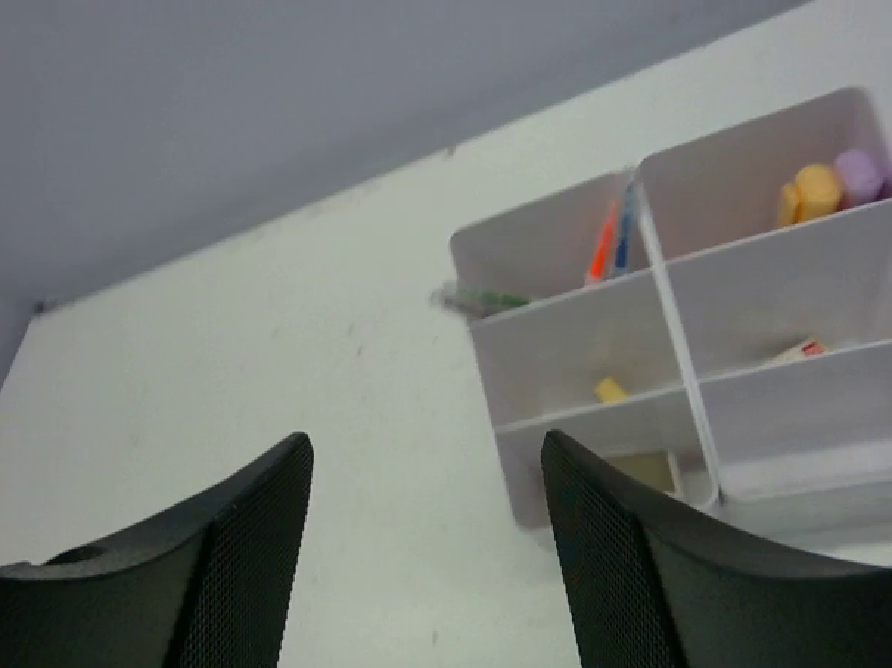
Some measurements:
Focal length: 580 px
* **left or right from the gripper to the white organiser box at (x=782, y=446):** right
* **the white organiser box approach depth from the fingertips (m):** 0.079
